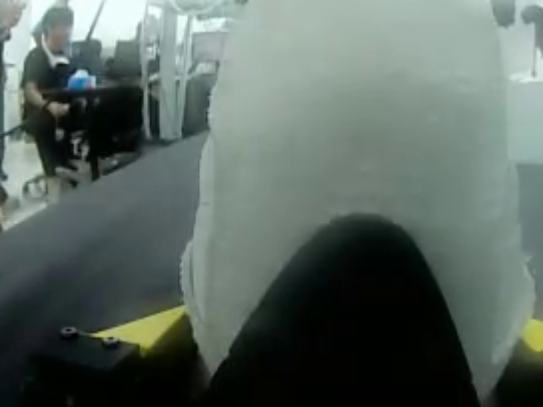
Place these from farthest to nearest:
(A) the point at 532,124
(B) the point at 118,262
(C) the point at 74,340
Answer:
(A) the point at 532,124 → (B) the point at 118,262 → (C) the point at 74,340

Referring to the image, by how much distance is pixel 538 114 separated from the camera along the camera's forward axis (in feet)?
1.320

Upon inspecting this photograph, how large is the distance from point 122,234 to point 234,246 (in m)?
0.201

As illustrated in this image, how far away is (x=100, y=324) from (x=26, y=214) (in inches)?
103.05

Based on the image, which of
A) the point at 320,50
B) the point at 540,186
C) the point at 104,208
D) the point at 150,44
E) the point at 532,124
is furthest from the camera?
the point at 150,44

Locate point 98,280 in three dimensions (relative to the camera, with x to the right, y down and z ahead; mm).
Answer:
(-85, 38, 193)

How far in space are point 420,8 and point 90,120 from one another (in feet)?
8.088

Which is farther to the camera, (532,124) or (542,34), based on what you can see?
(542,34)

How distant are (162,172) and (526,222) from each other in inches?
12.33

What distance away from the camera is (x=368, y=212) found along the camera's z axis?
57mm

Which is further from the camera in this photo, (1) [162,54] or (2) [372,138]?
(1) [162,54]

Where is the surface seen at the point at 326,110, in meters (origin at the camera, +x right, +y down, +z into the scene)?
(0.007, -0.012, 0.055)

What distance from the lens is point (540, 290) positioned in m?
0.169

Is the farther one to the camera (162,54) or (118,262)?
(162,54)

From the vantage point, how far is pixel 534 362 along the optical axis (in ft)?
0.220

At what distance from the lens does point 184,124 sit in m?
2.462

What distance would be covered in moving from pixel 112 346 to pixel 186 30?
2.265 m

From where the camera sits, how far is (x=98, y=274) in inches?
7.82

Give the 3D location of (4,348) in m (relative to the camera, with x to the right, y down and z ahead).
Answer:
(-0.107, 0.058, 0.135)

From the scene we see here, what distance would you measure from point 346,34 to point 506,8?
16.277 feet

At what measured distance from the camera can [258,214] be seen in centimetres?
6.3

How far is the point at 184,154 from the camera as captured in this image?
47.1 cm

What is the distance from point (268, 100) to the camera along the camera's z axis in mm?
58
